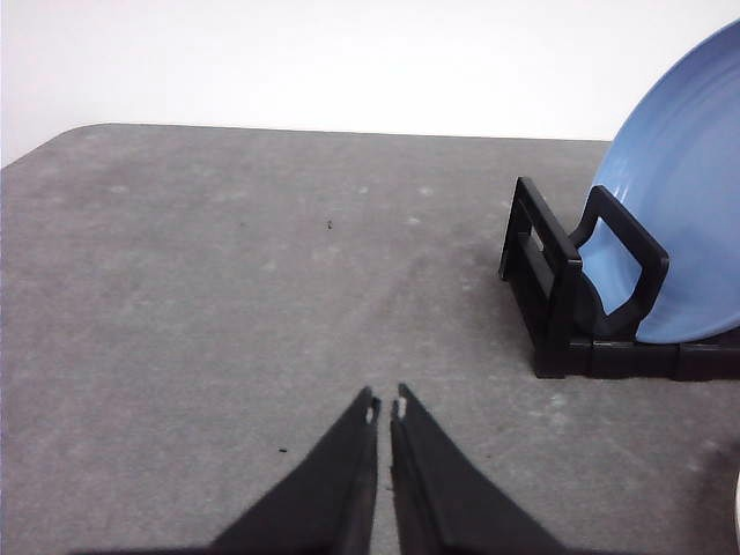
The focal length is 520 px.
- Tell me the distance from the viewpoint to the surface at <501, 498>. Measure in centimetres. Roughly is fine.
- 8 centimetres.
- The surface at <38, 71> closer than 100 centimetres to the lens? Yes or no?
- Yes.
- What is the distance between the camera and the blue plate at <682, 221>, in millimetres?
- 340 millimetres.
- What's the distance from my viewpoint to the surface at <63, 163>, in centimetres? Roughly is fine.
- 58 centimetres.
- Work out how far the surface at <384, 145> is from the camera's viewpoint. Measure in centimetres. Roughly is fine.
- 68 centimetres.
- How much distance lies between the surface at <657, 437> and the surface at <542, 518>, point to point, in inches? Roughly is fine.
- 3 inches.
